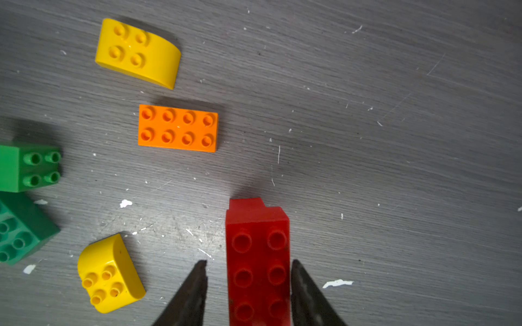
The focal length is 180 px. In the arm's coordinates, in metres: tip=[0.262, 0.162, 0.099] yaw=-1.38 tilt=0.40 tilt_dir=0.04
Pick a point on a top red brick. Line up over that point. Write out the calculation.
Top red brick: pixel (258, 254)
Spot straight below the gripper: (252, 268)
Error right in the picture ≈ 0.002 m
Error up in the picture ≈ 0.011 m
Picture right, in the arm's axes = (cos(yaw), sin(yaw)) = (cos(-1.38), sin(-1.38)) = (0.190, -0.982)
Picture up, in the arm's axes = (-sin(yaw), cos(yaw)) = (0.982, 0.190)
Move = error right × picture right + error up × picture up = 0.002 × (0.190, -0.982) + 0.011 × (0.982, 0.190) = (0.011, 0.000) m
Target = tip + move = (0.262, 0.162) + (0.011, 0.000) = (0.273, 0.162) m
Length of the move = √(0.011² + 0.000²) = 0.011 m
Lined up already (within 0.02 m)? 0.011 < 0.02, so yes
